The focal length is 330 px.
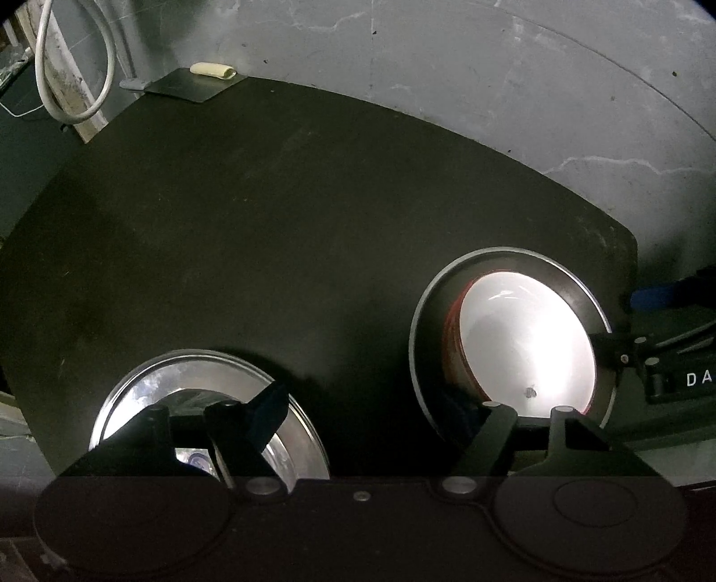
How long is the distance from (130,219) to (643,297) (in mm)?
435

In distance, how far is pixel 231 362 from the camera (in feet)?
0.59

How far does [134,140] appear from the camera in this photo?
12.35 inches

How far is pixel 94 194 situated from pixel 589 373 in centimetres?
48.7

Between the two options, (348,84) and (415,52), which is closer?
(415,52)

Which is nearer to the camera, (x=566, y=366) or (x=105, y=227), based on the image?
(x=566, y=366)

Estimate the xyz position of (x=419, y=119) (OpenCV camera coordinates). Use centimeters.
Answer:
(6.0, -19.6, 30.5)

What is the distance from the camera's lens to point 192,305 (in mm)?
225

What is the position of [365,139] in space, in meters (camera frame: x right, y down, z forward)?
(0.004, -0.161, 0.292)

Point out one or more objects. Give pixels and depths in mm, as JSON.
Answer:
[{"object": "steel plate", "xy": [189, 380], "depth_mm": 176}, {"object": "white bowl", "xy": [528, 340], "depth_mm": 168}]

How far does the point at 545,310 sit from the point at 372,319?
0.360 feet

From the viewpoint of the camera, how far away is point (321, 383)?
20.4cm

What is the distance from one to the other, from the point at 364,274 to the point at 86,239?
0.29m

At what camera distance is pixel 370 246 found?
0.795 ft

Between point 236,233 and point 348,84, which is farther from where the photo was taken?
point 348,84

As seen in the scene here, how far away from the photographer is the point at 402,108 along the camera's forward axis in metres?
0.31

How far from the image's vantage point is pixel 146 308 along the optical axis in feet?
0.73

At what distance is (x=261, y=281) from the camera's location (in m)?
0.23
